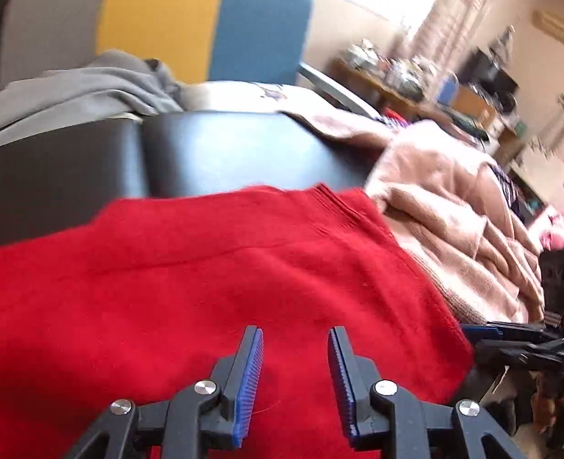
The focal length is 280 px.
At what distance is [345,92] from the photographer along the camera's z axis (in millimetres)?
883

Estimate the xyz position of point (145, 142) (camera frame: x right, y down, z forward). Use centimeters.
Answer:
(-19.3, -12.6, 35.3)

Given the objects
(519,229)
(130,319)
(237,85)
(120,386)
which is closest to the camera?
(120,386)

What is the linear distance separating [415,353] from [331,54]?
5.044 ft

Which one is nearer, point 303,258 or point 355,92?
point 303,258

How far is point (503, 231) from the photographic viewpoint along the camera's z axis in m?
0.399

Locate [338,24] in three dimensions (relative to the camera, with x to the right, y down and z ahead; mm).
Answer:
(273, -1084, 1171)

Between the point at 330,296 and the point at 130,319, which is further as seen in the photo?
the point at 330,296

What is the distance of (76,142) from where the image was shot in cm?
31.7

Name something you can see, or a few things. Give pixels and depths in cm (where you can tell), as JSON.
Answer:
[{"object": "grey garment", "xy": [71, 89]}, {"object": "red sweater", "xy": [218, 287], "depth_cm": 18.8}, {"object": "black table", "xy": [227, 148], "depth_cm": 38.5}]

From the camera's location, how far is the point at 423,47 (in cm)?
127.4

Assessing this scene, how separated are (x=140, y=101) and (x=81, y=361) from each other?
2.183 ft

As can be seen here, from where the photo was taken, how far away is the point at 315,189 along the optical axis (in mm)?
304

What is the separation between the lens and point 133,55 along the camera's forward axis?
0.658 meters

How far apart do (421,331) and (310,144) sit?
1.168 ft

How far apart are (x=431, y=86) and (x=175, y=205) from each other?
1.666 m

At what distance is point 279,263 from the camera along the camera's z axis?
0.684 feet

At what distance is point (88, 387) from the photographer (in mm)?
109
